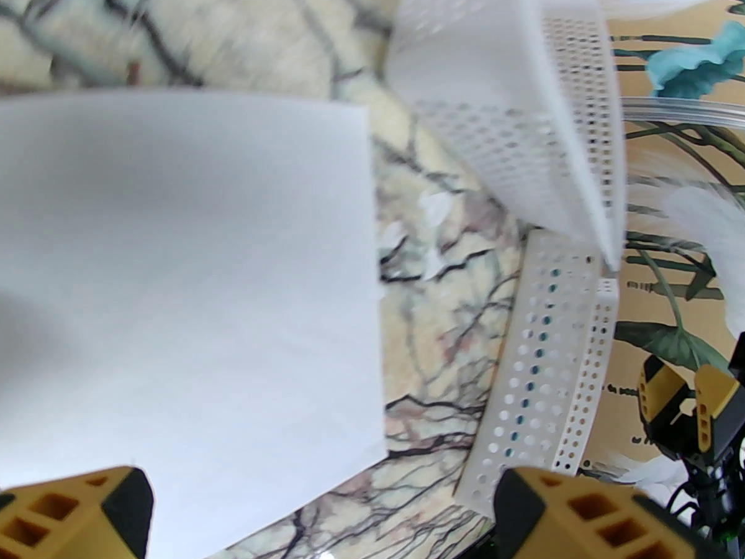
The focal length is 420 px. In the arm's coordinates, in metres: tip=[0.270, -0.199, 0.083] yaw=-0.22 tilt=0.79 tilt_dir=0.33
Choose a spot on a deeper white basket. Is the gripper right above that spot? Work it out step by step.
Deeper white basket: at (508, 70)
Spot straight below the gripper: (173, 397)
Gap right in the picture ≈ 0.093 m
Gap up in the picture ≈ 0.129 m
Picture right, in the arm's axes = (cos(yaw), sin(yaw)) = (cos(-0.22), sin(-0.22)) = (0.976, -0.218)
Picture up, in the arm's axes = (-sin(yaw), cos(yaw)) = (0.218, 0.976)
Move = gap right × picture right + gap up × picture up = 0.093 × (0.976, -0.218) + 0.129 × (0.218, 0.976) = (0.119, 0.106) m
New position = tip + move = (0.270, -0.199) + (0.119, 0.106) = (0.389, -0.093) m
Length of the move = √(0.119² + 0.106²) = 0.159 m
Lined up (within 0.02 m)? 0.159 ≥ 0.02, so no
